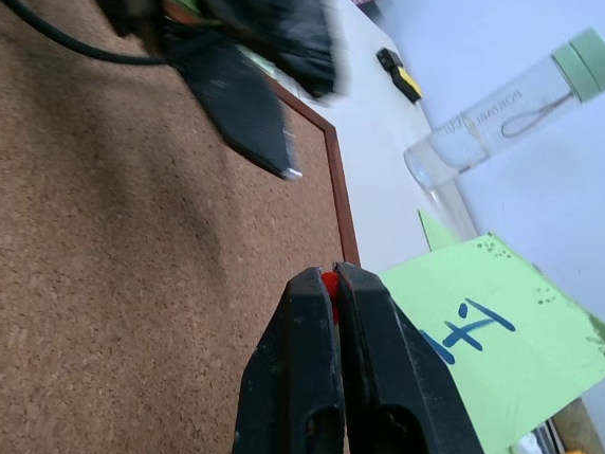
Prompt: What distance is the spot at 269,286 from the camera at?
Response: About 232 mm.

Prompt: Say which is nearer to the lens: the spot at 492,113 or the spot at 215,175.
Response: The spot at 215,175.

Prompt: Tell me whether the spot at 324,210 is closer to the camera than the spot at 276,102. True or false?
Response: False.

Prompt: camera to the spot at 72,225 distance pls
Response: About 161 mm.

